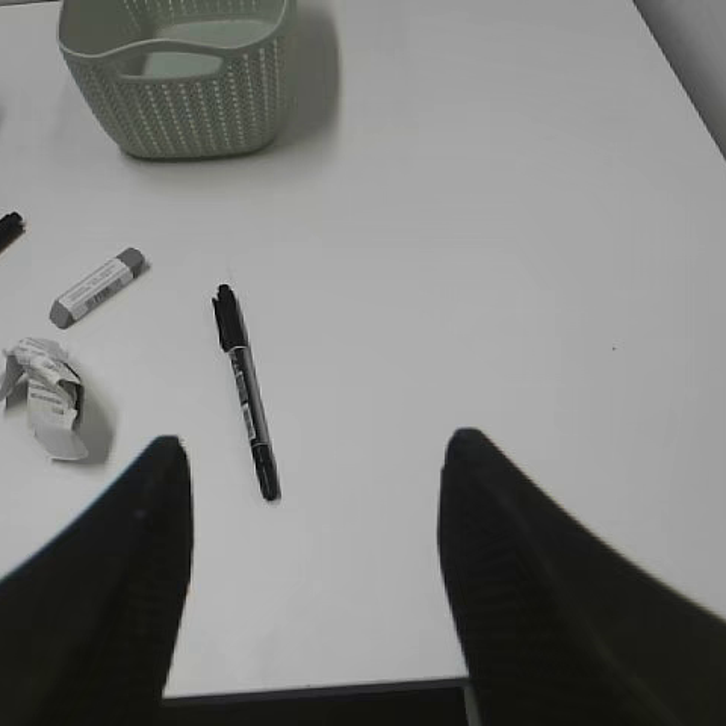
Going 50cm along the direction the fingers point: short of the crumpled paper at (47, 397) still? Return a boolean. False
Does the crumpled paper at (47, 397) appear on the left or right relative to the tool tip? Left.
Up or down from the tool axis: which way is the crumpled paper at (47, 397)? Down.
